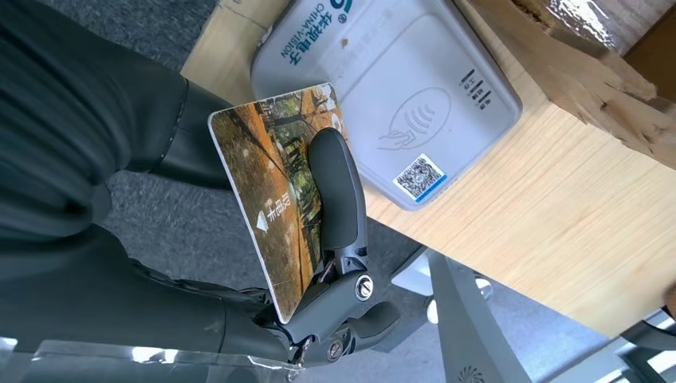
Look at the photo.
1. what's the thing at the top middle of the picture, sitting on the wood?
it's a pale grey card reader with a tap symbol on it.
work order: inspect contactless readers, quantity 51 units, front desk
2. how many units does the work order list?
it lists 51 units.
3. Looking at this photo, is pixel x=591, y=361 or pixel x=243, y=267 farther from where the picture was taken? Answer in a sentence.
When pixel x=591, y=361 and pixel x=243, y=267 are compared by camera distance, the farther is pixel x=591, y=361.
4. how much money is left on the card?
can't tell from a photo.
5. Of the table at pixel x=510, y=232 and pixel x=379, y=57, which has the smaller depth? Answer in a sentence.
Depth-wise, of the table at pixel x=510, y=232 and pixel x=379, y=57, the nearer is pixel x=379, y=57.
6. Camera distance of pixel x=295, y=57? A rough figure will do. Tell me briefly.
The camera sees pixel x=295, y=57 at a depth of 14 centimeters.
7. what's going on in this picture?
a dark robotic gripper is holding a card with an autumn forest picture on it, next to a pale card reader on a light wooden table.
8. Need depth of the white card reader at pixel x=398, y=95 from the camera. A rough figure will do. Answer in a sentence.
The estimated depth of the white card reader at pixel x=398, y=95 from the camera is 15 centimeters.
